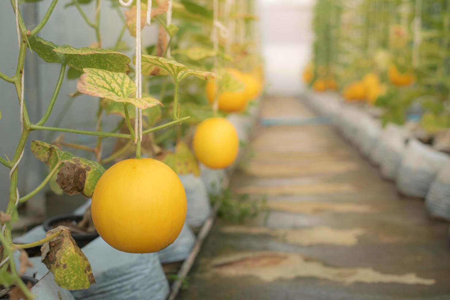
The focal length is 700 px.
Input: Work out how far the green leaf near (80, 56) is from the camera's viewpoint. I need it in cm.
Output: 106.8 centimetres
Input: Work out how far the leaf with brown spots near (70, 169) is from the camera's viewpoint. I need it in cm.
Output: 106.5 centimetres
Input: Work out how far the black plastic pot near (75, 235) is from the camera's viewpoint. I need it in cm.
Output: 144.4 centimetres
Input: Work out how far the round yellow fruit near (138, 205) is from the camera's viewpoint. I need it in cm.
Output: 95.8 centimetres
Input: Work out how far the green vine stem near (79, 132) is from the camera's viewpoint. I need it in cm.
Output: 96.9 centimetres
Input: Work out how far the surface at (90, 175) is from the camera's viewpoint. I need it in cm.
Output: 108.1 centimetres
